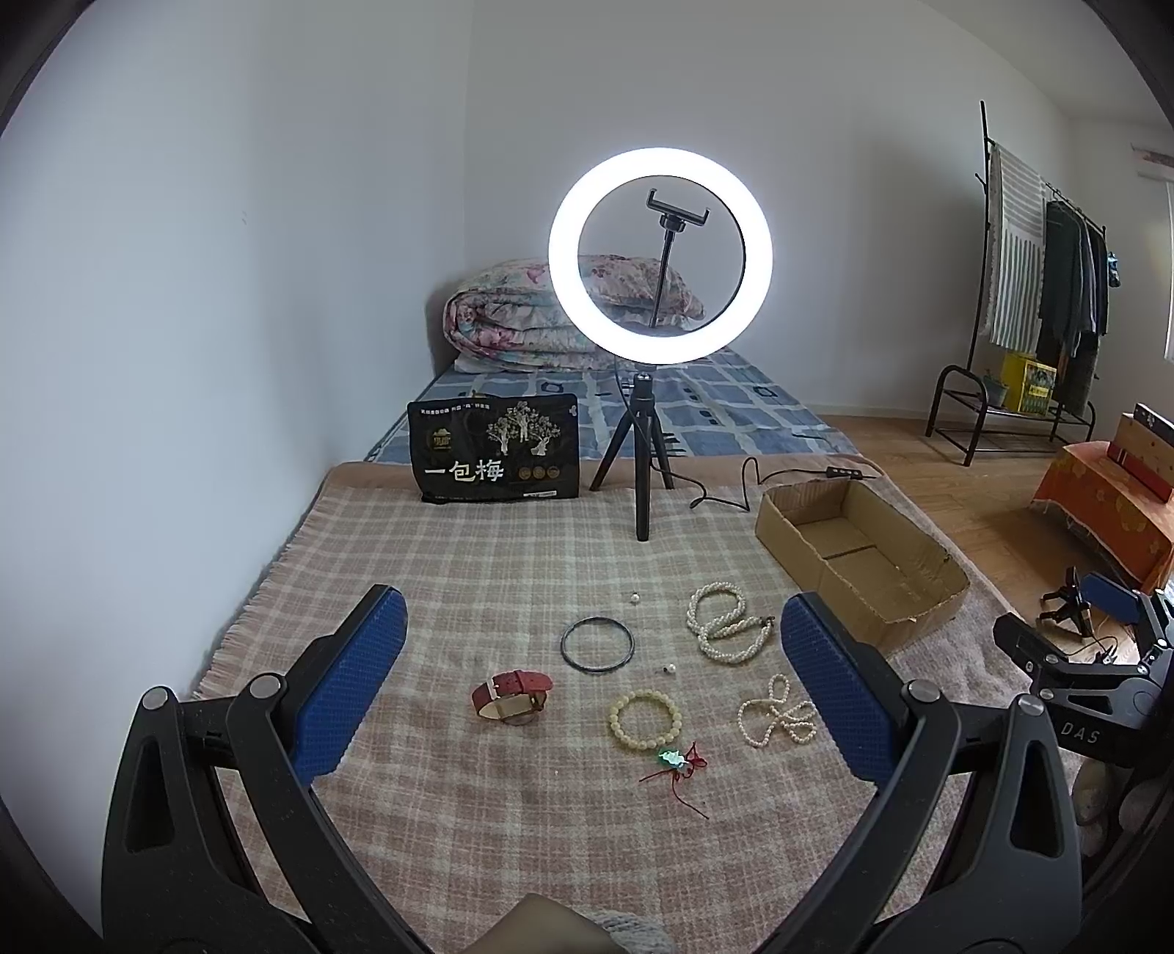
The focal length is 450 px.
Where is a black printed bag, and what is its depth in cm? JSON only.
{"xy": [478, 448], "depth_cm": 59.5}
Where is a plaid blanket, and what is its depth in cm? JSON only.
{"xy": [462, 813], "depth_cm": 24.3}
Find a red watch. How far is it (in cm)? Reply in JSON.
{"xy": [503, 697], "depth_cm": 29.6}
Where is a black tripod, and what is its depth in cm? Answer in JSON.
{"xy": [642, 409], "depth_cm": 55.7}
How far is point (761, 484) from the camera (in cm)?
67.0
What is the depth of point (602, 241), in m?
1.563
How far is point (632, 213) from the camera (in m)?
1.512
